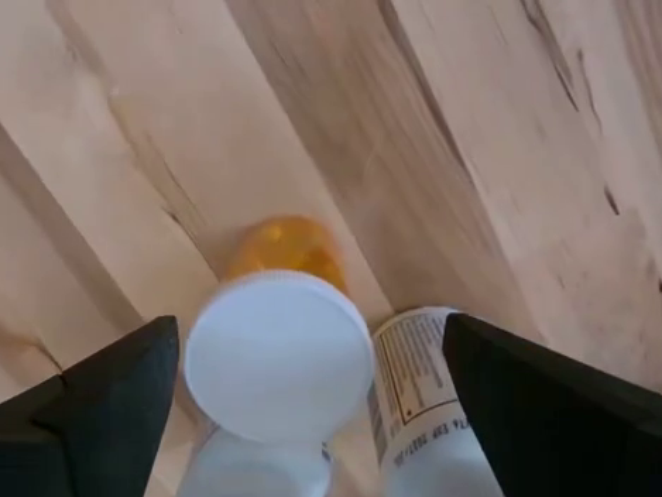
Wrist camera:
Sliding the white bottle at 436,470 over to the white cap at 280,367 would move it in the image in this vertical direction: up.
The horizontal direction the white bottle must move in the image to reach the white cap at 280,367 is left.
